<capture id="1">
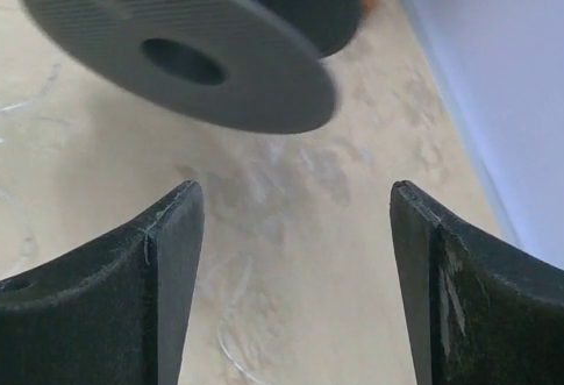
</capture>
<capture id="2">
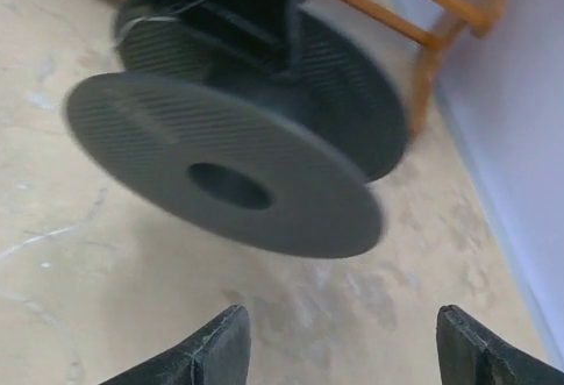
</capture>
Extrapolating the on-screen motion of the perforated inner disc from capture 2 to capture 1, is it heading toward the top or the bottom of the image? the top
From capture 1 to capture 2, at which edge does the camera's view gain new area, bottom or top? top
